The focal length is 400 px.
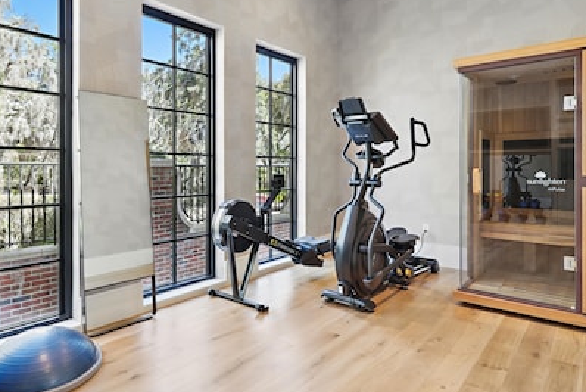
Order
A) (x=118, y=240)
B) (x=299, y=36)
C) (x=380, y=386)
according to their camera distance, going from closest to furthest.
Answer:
(x=380, y=386) < (x=118, y=240) < (x=299, y=36)

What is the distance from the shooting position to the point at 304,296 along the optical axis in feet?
12.4

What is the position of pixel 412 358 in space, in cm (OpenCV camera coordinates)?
(72, 100, 266)

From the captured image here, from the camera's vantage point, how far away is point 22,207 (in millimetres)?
2510

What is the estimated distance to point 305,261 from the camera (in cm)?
396

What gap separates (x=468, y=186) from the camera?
3.96 m

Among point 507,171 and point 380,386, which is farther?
point 507,171

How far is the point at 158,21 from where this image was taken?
133 inches

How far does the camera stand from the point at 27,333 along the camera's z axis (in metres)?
2.20

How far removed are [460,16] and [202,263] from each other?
4027 millimetres

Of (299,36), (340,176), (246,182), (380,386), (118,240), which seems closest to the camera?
(380,386)

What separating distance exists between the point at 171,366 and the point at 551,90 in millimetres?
3509

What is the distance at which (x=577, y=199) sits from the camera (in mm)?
3281

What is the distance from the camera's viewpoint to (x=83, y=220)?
8.83 ft

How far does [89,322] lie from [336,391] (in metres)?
1.72

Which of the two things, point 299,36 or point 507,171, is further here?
point 299,36

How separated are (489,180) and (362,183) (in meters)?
1.16

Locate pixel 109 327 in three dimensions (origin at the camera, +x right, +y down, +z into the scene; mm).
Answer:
(-1336, 950, 2821)

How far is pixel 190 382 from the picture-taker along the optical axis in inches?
87.6

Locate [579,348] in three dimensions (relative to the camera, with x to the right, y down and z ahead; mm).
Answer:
(1837, 984, 2957)

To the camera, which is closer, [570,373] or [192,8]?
[570,373]

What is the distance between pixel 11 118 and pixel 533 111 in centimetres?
403

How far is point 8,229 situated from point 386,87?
14.9 feet
